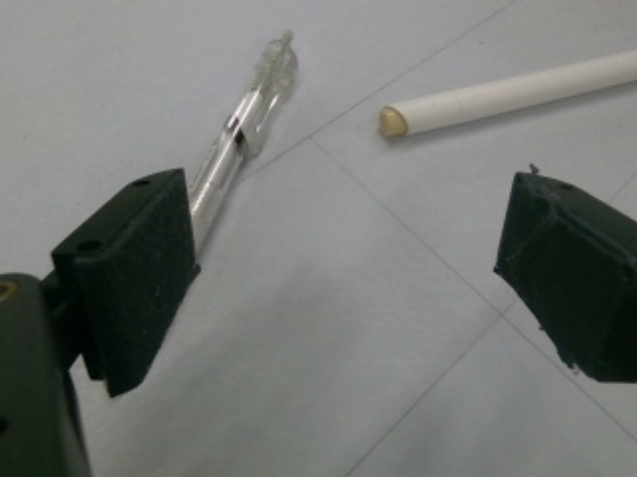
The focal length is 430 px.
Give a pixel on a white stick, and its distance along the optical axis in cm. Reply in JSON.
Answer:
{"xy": [542, 84], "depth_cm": 16.7}

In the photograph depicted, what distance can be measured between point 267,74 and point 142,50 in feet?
0.191

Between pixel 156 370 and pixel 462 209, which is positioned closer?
pixel 156 370

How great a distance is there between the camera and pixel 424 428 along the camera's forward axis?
0.390 feet

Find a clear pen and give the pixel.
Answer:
[239, 140]

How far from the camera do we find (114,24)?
0.625 ft

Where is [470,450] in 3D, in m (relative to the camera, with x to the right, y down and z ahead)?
(0.041, 0.057, 0.116)

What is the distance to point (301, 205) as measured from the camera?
150mm

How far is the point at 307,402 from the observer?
12.1cm

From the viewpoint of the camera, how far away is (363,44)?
0.188 m

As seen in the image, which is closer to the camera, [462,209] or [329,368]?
[329,368]

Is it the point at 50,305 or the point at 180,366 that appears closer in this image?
the point at 50,305

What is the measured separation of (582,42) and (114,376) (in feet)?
0.734

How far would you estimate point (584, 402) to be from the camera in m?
0.123

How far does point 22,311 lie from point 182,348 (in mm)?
66

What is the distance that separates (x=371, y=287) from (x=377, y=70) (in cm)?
9.7

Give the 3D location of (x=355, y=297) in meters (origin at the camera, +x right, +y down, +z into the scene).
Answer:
(0.012, 0.018, 0.136)

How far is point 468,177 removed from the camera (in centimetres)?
15.7

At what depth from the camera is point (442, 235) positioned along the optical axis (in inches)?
5.77
